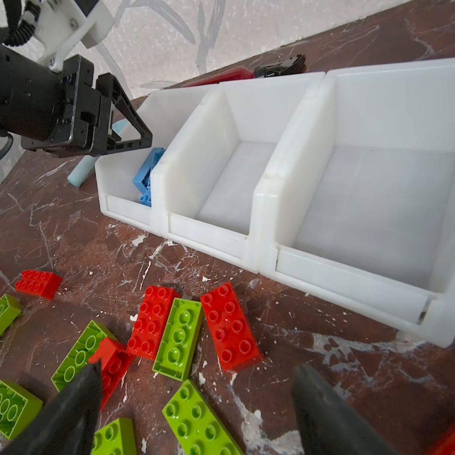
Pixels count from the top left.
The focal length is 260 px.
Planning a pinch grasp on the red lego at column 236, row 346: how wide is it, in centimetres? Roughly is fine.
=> 3 centimetres
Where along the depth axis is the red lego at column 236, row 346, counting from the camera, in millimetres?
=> 203 millimetres
